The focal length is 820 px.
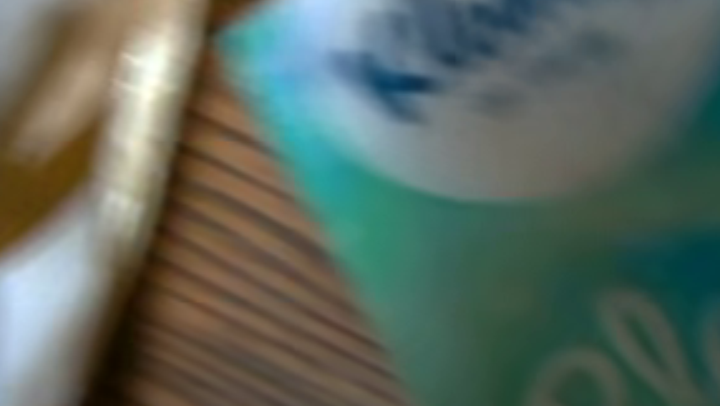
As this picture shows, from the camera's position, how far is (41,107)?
0.286ft

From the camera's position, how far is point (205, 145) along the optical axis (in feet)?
0.35

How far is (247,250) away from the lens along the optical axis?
105 mm

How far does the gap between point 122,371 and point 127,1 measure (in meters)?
0.05

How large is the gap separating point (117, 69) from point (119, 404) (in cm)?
4.9

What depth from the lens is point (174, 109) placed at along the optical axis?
0.11 metres

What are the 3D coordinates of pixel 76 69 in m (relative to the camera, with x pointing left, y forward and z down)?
(0.028, 0.087, -0.013)

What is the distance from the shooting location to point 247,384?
106mm

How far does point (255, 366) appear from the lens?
0.10m

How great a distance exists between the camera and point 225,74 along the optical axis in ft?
0.34

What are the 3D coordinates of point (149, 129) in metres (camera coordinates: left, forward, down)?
(0.024, 0.097, -0.008)

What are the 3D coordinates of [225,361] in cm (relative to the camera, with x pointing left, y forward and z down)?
(1.7, 10.7, 2.1)

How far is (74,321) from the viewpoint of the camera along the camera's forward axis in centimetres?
9.5

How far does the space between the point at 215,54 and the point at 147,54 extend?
13 mm

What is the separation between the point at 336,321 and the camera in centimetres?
10.0

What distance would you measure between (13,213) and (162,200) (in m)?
0.02
